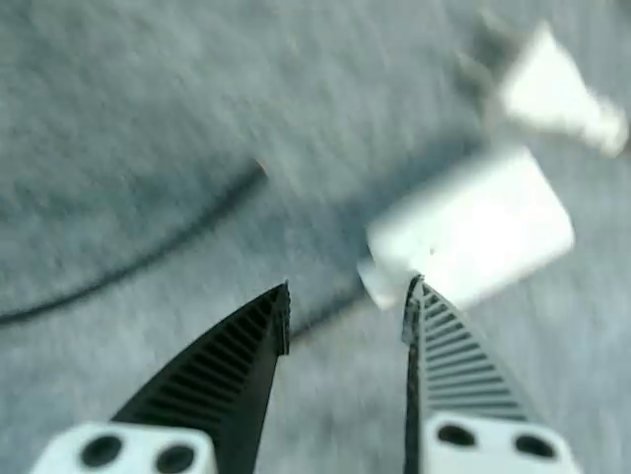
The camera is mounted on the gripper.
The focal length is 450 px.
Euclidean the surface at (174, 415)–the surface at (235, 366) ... 1.8 cm
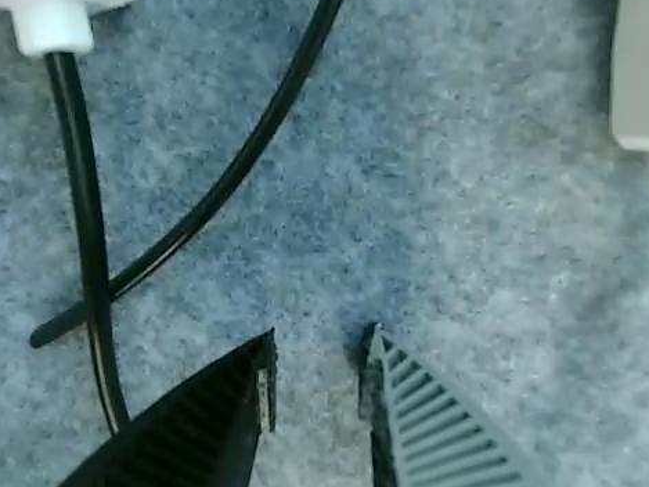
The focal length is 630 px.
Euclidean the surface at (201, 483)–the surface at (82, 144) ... 7.2 cm
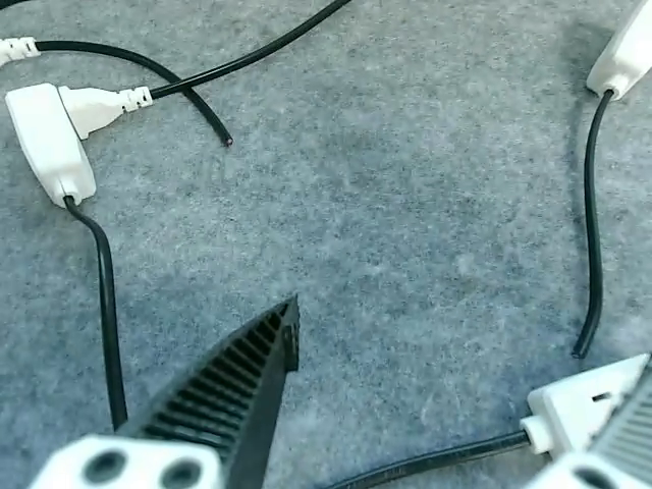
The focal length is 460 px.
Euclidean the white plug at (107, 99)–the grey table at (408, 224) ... 20.1 cm
